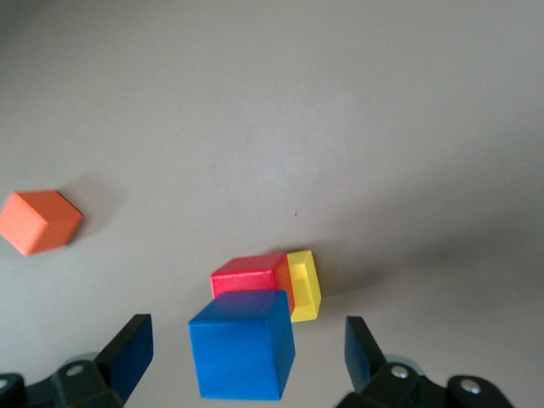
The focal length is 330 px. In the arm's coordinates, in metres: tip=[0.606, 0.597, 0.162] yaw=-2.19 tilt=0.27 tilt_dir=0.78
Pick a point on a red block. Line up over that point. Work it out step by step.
Red block: at (261, 272)
Spot straight below the gripper: (265, 308)
Gap right in the picture ≈ -0.016 m
Gap up in the picture ≈ 0.008 m
Picture right, in the arm's axes = (cos(yaw), sin(yaw)) = (cos(-2.19), sin(-2.19)) = (-0.580, -0.814)
Picture up, in the arm's axes = (-sin(yaw), cos(yaw)) = (0.814, -0.580)
Move = gap right × picture right + gap up × picture up = -0.016 × (-0.580, -0.814) + 0.008 × (0.814, -0.580) = (0.016, 0.008) m
New position = tip + move = (0.606, 0.597) + (0.016, 0.008) = (0.622, 0.605) m
Distance to move = √(0.016² + 0.008²) = 0.018 m
Lined up to begin with (within 0.02 m)? 0.018 < 0.02, so yes
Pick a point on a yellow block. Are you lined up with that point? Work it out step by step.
Yellow block: at (307, 291)
Spot straight below the gripper: (265, 308)
Gap right in the picture ≈ 0.009 m
Gap up in the picture ≈ -0.021 m (measured parallel to the ground, though from here the point appears above the landing spot)
Picture right, in the arm's axes = (cos(yaw), sin(yaw)) = (cos(-2.19), sin(-2.19)) = (-0.580, -0.814)
Picture up, in the arm's axes = (-sin(yaw), cos(yaw)) = (0.814, -0.580)
Move = gap right × picture right + gap up × picture up = 0.009 × (-0.580, -0.814) + (-0.021) × (0.814, -0.580) = (-0.022, 0.005) m
New position = tip + move = (0.606, 0.597) + (-0.022, 0.005) = (0.584, 0.602) m
Distance to move = √((-0.022)² + 0.005²) = 0.023 m
Lined up (within 0.02 m)? 0.023 ≥ 0.02, so no
